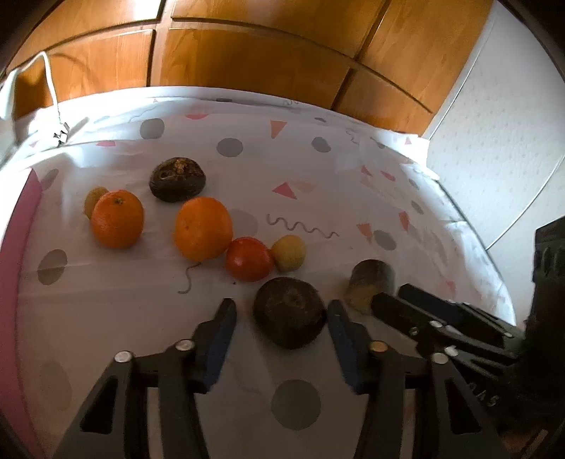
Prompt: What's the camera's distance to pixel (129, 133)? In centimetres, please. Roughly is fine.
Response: Around 18 centimetres

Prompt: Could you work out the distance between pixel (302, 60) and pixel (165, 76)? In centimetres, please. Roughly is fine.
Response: Around 26 centimetres

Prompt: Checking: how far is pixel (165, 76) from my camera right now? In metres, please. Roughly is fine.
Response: Around 0.25 metres

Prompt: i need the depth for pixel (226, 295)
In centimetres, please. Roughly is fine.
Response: Around 13 centimetres

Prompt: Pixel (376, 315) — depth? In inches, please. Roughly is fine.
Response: Around 5 inches

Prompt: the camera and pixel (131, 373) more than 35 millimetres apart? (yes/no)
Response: Yes

